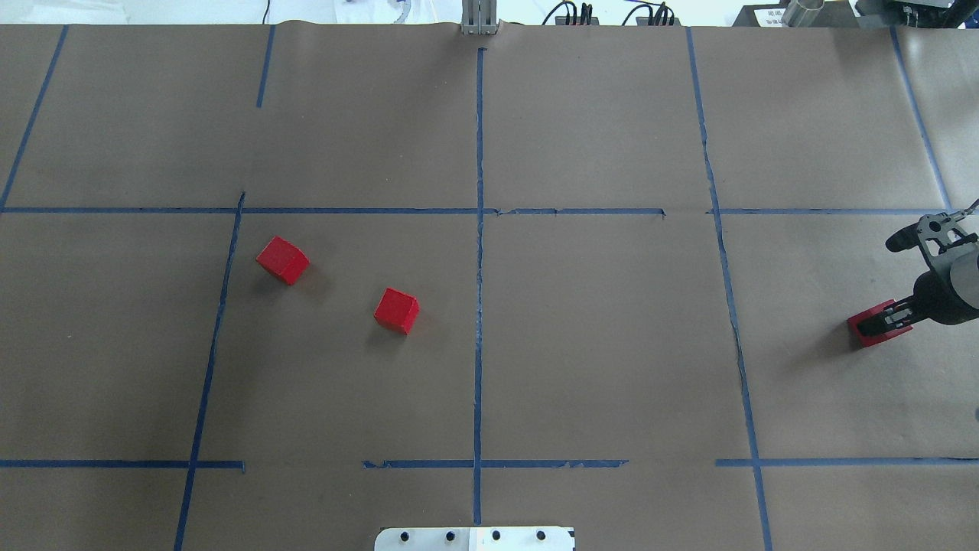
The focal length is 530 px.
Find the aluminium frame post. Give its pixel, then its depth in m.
(479, 17), 0.991 m
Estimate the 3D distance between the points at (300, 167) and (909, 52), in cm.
116.3
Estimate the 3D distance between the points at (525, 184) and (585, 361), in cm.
31.7
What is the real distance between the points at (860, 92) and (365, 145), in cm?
90.7
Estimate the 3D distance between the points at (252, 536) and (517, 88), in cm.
83.1
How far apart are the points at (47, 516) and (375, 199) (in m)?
0.637
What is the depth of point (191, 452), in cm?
75.9
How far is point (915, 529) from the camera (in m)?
0.734
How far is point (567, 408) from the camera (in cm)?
78.8
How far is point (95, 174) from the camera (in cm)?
91.8
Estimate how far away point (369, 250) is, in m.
0.871
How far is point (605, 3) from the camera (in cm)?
120.5
